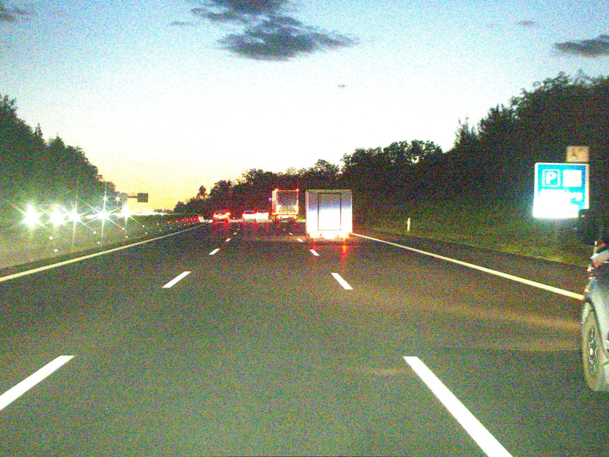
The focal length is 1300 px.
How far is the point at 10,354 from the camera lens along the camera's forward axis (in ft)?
44.0

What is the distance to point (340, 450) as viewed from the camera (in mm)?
8209

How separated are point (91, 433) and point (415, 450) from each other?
221cm

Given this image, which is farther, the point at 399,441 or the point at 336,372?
the point at 336,372

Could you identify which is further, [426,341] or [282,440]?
[426,341]

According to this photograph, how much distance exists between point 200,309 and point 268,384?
813 cm

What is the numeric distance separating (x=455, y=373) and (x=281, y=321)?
5681 mm

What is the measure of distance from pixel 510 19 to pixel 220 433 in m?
41.7

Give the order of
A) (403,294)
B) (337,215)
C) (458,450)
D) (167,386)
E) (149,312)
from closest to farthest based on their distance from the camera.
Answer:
(458,450) → (167,386) → (149,312) → (403,294) → (337,215)

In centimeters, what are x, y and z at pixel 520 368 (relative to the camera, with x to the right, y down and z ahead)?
(208, 134, 1260)

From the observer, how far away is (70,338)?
1501 cm

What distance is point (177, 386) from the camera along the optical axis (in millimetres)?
11040

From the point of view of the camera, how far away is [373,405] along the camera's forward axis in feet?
33.6

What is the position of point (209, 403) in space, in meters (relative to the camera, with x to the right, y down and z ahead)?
(-0.75, 1.37, 10.26)

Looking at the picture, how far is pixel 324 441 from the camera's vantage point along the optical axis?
856cm

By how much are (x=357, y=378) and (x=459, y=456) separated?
3.60m

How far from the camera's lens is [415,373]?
12.2 m

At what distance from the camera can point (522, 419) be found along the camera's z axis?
372 inches

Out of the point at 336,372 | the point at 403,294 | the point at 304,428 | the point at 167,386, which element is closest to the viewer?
the point at 304,428

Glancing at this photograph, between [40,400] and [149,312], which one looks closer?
[40,400]

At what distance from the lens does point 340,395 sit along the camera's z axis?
34.9 ft

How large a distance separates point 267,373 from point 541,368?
2.71 metres

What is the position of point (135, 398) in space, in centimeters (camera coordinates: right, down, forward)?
(-135, 135, 1040)
